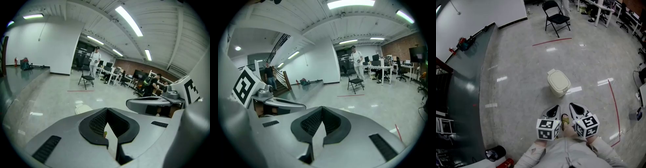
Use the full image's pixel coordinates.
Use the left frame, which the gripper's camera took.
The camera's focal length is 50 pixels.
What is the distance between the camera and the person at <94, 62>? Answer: 2.2 meters
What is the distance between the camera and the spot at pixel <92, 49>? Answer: 4.3 meters
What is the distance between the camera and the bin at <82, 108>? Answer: 0.6 meters
